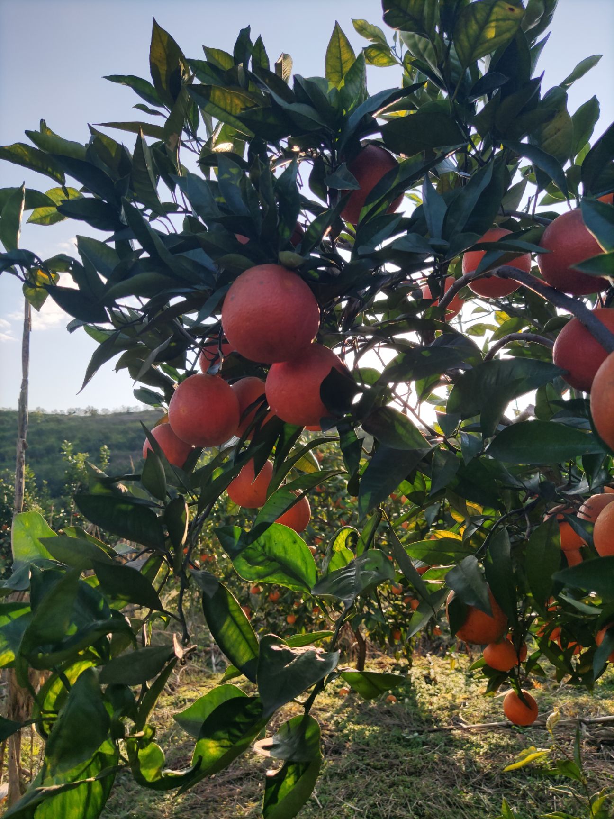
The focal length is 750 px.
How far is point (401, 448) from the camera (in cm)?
58.1
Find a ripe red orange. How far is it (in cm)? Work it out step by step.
Pixel: (269, 313)
Opposite edges: (249, 268), (288, 359)
Apparent size = √((288 − 249)² + (359 − 268)²) = 99 px
Real size ≈ 7.6 cm
Distance = focal length × real size / apparent size = 750 × 7.6 / 99 = 57.6 cm
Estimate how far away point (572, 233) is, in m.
0.620
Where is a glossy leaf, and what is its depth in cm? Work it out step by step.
Pixel: (231, 630)
Opposite edges: (206, 590), (255, 681)
Apparent size = √((255 − 206)² + (681 − 590)²) = 103 px
Real size ≈ 8.5 cm
Distance = focal length × real size / apparent size = 750 × 8.5 / 103 = 61.9 cm
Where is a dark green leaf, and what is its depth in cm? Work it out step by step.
Pixel: (542, 443)
Opposite edges: (490, 444), (599, 443)
Apparent size = √((599 − 490)² + (444 − 443)²) = 109 px
Real size ≈ 8.4 cm
Distance = focal length × real size / apparent size = 750 × 8.4 / 109 = 57.8 cm
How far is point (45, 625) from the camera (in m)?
0.545
